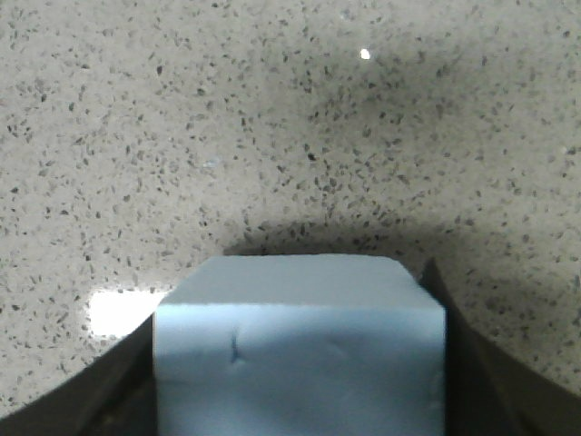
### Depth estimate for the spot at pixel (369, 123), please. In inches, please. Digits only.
6.0

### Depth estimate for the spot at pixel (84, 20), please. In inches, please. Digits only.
6.2

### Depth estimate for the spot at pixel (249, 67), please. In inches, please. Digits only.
6.1

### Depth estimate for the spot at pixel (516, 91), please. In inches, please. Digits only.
6.0

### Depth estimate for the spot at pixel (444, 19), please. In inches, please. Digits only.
6.0

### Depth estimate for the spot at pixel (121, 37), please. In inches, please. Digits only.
6.2

